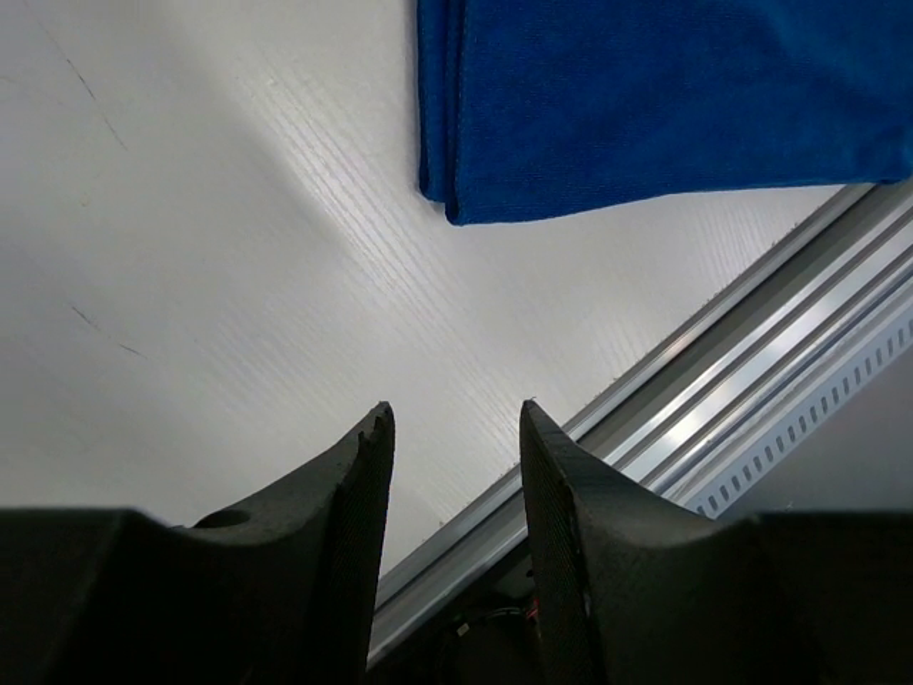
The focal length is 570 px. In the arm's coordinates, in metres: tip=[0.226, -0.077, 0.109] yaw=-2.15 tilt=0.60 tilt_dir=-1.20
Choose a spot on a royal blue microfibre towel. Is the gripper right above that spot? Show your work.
Royal blue microfibre towel: at (565, 106)
Spot straight below the gripper: (359, 291)
Gap right in the image ≈ 0.089 m
Gap up in the image ≈ 0.070 m
Image right, in the arm's axes = (cos(yaw), sin(yaw)) = (cos(-2.15), sin(-2.15)) = (-0.547, -0.837)
Image up, in the arm's axes = (-sin(yaw), cos(yaw)) = (0.837, -0.547)
Move = gap right × image right + gap up × image up = 0.089 × (-0.547, -0.837) + 0.070 × (0.837, -0.547) = (0.010, -0.113) m
Goal = tip + move = (0.226, -0.077) + (0.010, -0.113) = (0.236, -0.190) m
Distance to move = √(0.010² + (-0.113)²) = 0.113 m
Lined up (within 0.02 m)? 0.113 ≥ 0.02, so no
